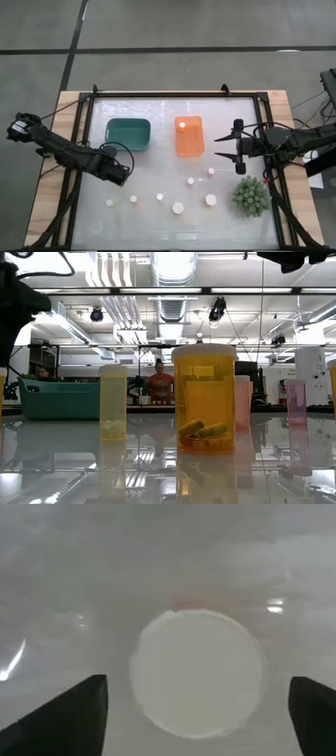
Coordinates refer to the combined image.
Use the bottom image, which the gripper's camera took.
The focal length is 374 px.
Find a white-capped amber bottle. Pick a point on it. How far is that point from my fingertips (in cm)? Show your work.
Where the fingertips would meet: at (201, 691), depth: about 11.0 cm
White-capped amber bottle: at (197, 671), depth: about 13.2 cm
Forward = object depth - fingertip depth = 13.2 - 11.0 = 2.2 cm
Right of the fingertips: about 0.1 cm
Down from the fingertips: about -0.3 cm
Distance = sqrt(forward^2 + right^2 + down^2) = sqrt(2.2^2 + 0.1^2 + (-0.3)^2) = 2.2 cm
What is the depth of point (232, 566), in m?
0.187
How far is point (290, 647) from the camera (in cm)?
19.3
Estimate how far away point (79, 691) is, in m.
0.092
